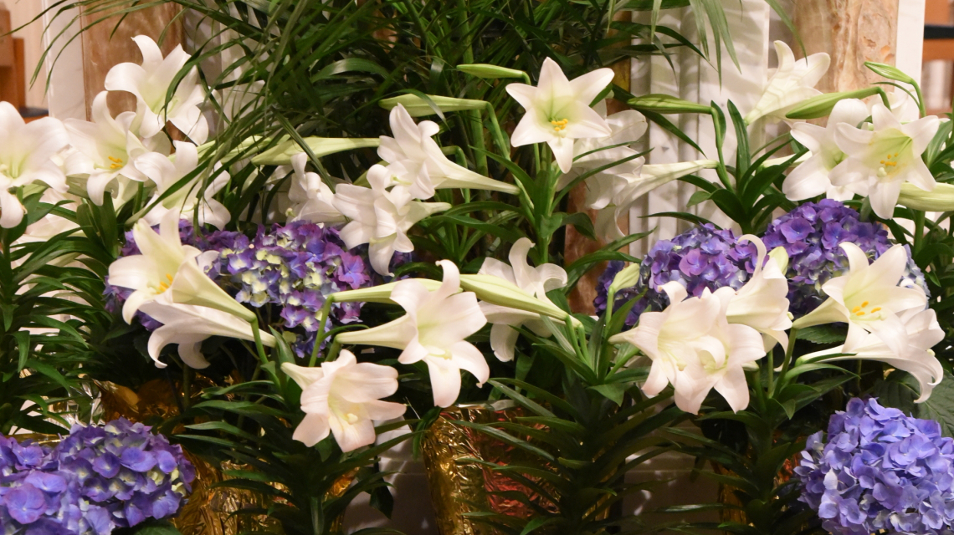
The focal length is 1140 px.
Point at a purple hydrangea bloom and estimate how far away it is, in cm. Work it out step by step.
Pixel: (823, 249)
Opposite edges: (770, 249), (909, 252)
Apparent size = sqrt((909 - 770)**2 + (252 - 249)**2) = 139 px
Actual size ~ 15.5 cm
Depth = focal length * actual size / apparent size = 1140 * 15.5 / 139 = 127.1 cm
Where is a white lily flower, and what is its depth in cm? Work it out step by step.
Pixel: (695, 348)
Opposite edges: (640, 316), (747, 384)
Apparent size = sqrt((747 - 640)**2 + (384 - 316)**2) = 127 px
Actual size ~ 12.4 cm
Depth = focal length * actual size / apparent size = 1140 * 12.4 / 127 = 111.3 cm
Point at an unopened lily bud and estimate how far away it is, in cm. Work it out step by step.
Pixel: (315, 147)
Opposite edges: (252, 158), (380, 140)
Apparent size = sqrt((380 - 252)**2 + (158 - 140)**2) = 129 px
Actual size ~ 15.7 cm
Depth = focal length * actual size / apparent size = 1140 * 15.7 / 129 = 138.7 cm
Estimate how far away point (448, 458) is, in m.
1.340
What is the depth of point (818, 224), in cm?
128.6
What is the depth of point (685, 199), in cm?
158.9
